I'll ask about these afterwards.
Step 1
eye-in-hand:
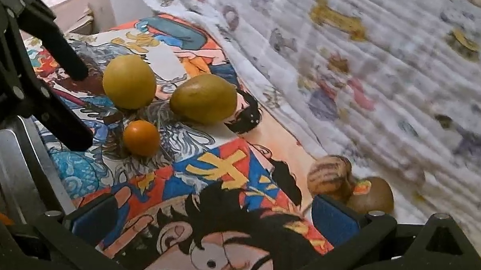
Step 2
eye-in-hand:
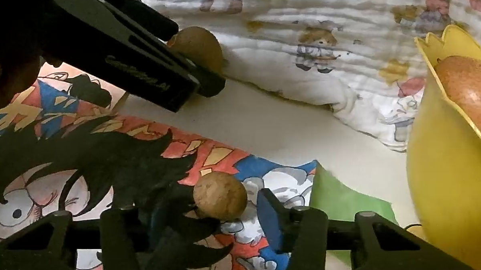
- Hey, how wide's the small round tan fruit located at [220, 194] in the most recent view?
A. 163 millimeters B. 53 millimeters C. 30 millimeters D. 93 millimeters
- C
